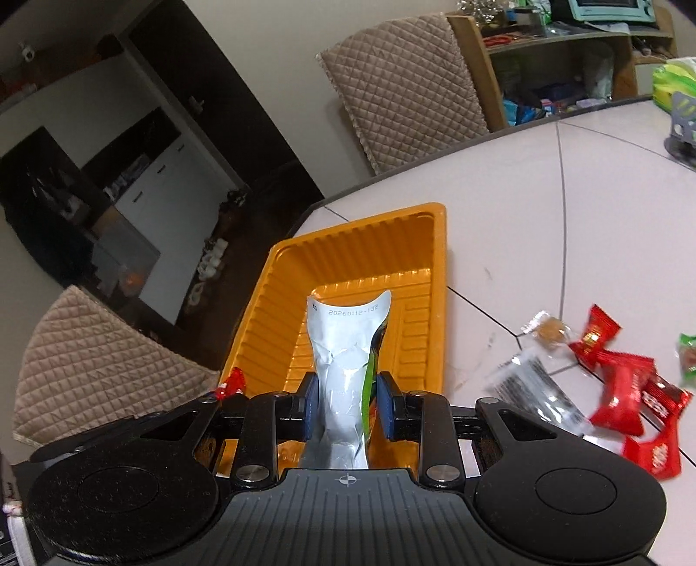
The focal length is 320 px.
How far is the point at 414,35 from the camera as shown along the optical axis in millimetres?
736

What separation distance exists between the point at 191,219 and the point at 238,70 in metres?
1.589

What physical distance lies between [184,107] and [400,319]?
3128 mm

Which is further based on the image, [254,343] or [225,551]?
[254,343]

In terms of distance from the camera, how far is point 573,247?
0.277 meters

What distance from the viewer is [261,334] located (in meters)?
0.344

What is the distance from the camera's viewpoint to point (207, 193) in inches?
100.67

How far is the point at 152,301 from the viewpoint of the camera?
1843mm

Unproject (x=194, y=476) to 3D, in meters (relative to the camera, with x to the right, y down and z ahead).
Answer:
(-0.030, 0.035, 0.052)

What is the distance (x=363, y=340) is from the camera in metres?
0.144

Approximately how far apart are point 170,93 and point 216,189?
1086 millimetres

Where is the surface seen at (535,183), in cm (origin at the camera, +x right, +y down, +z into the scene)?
(24.4, -15.4, 35.2)

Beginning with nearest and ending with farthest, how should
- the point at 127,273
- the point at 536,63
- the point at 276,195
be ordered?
1. the point at 536,63
2. the point at 127,273
3. the point at 276,195

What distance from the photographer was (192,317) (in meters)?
2.035

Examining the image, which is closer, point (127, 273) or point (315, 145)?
point (315, 145)

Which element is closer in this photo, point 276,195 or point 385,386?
point 385,386

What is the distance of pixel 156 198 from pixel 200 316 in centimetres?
95.7

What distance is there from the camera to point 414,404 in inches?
3.83

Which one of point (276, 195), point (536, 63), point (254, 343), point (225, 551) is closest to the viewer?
point (225, 551)

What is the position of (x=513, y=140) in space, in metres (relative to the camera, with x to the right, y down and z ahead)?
(0.264, -0.257, 0.424)

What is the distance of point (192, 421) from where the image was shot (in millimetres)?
80

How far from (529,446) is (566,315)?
0.242 meters

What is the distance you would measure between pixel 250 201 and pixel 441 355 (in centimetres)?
287.0
